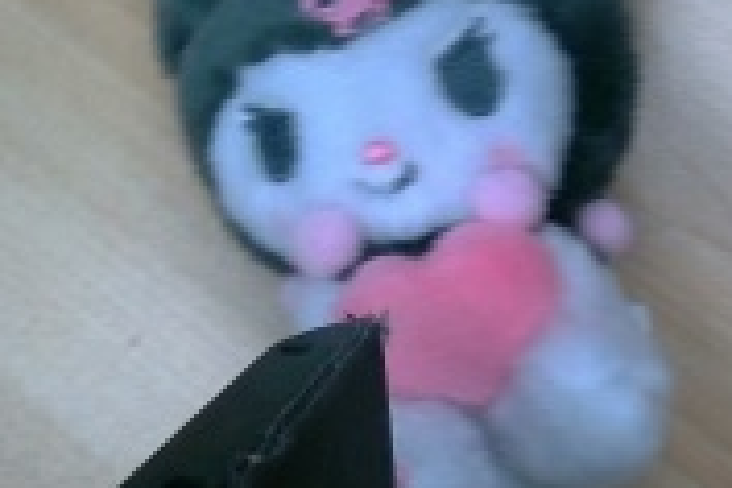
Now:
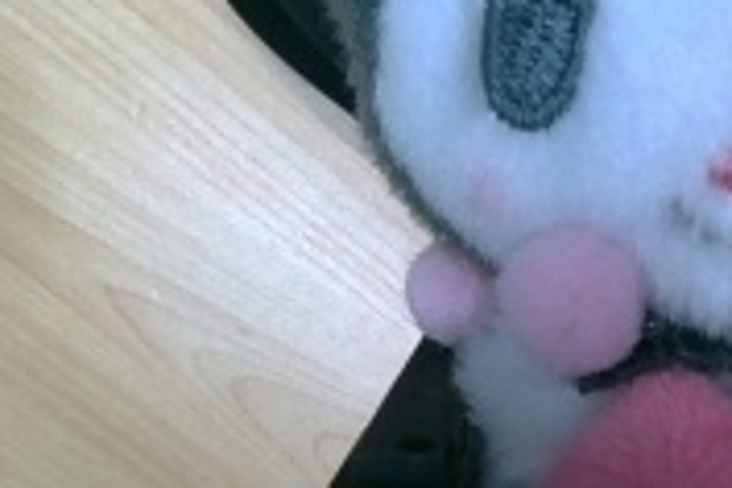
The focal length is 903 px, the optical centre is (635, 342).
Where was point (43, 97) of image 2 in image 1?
out of view
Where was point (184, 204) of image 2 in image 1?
out of view
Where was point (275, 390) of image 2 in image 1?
out of view
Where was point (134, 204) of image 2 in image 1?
out of view
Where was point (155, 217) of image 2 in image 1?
out of view
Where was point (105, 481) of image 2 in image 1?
out of view
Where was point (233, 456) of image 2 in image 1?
out of view
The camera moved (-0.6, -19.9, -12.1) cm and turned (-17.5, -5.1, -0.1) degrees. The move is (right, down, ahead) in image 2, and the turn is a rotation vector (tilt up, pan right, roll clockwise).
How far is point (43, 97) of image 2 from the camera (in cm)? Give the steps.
In image 1: out of view, so can't triangulate
Depth by eye ≈ 25.6 cm
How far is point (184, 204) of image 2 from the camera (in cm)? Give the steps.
In image 1: out of view, so can't triangulate
Depth by eye ≈ 25.8 cm
